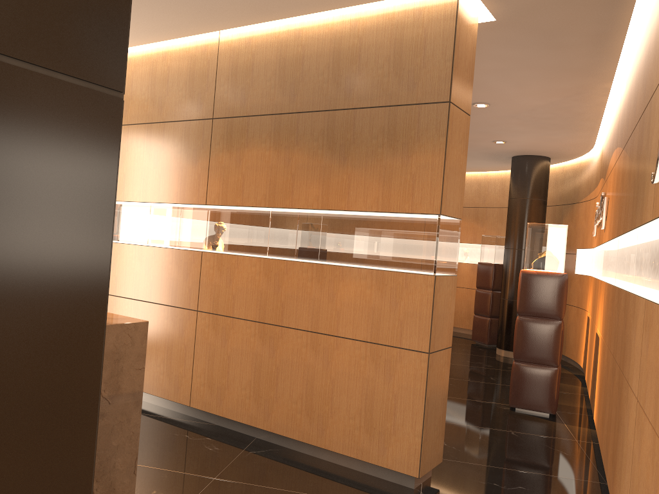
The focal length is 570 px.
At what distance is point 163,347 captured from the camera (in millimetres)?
5135

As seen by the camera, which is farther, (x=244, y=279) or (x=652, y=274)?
(x=244, y=279)

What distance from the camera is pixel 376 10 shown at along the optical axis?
13.4 feet

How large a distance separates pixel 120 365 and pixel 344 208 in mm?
2028

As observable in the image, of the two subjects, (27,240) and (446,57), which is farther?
(446,57)

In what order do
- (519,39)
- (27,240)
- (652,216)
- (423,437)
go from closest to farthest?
(27,240)
(652,216)
(423,437)
(519,39)

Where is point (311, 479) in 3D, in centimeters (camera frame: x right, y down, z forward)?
(-12, 158, 387)

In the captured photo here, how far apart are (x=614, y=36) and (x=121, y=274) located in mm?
4677

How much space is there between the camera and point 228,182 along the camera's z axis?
479 centimetres

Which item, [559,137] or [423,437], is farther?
[559,137]

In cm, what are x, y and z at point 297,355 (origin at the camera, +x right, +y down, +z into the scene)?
(-25, 82, 434)

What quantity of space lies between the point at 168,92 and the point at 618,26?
147 inches

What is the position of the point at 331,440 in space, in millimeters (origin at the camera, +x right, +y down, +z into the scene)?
(16, 1408, 4142)

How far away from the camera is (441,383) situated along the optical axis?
3982 millimetres

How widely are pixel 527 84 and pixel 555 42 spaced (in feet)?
3.70

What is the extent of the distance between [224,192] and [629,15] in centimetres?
327

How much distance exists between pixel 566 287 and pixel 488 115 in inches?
91.2

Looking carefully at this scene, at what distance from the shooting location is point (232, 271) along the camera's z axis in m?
4.73

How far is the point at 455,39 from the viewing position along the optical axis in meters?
3.76

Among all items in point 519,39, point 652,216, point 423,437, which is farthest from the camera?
point 519,39

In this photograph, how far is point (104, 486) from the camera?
8.71ft

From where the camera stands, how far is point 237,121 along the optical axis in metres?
4.77

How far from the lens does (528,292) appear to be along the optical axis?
5.99 metres
